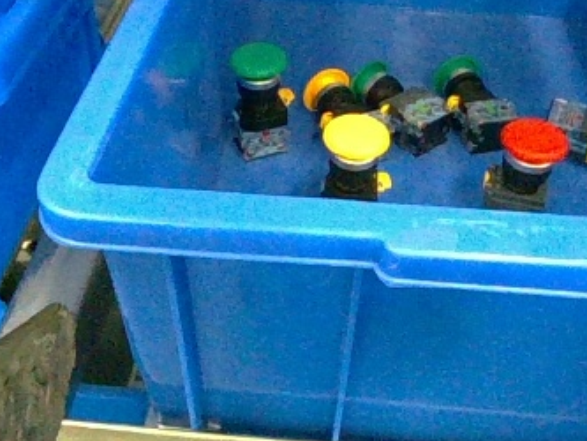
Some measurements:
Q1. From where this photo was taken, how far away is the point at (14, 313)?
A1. About 36.6 cm

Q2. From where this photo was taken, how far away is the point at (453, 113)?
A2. About 52.5 cm

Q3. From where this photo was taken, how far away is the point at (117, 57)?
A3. About 28.6 cm

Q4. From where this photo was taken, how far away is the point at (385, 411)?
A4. About 32.9 cm

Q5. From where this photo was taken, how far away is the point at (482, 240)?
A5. About 21.7 cm

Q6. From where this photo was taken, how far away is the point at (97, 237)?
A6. About 23.0 cm

